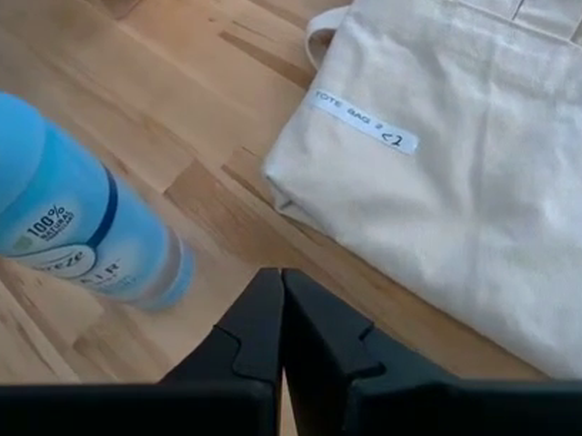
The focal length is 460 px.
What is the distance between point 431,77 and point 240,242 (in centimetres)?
16.3

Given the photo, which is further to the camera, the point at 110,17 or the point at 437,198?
the point at 110,17

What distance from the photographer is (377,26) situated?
30.4 centimetres

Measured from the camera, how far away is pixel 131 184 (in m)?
0.350

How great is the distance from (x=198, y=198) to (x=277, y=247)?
0.071 meters

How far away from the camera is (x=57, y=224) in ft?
0.559

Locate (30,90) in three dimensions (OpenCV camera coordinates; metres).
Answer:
(-0.238, -0.117, 0.395)

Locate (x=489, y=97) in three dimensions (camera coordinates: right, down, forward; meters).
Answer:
(0.117, -0.072, 0.286)

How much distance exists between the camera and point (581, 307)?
0.825 ft

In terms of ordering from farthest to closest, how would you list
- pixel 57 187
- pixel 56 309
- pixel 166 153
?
pixel 166 153
pixel 56 309
pixel 57 187

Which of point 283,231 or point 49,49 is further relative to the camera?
point 49,49

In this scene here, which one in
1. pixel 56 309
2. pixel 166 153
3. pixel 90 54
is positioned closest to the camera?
pixel 56 309

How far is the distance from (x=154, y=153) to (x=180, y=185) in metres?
0.038

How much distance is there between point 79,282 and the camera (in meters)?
0.222

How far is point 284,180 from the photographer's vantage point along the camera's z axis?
0.963 ft

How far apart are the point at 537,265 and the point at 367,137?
0.386ft

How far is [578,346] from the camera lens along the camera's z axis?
247mm

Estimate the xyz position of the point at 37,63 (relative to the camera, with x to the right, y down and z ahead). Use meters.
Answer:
(-0.237, -0.145, 0.405)

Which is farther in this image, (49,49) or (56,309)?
(49,49)

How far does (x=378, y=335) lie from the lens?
0.074m

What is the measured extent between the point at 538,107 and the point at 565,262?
0.091 meters

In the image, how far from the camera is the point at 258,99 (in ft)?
1.189

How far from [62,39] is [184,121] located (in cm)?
16.7
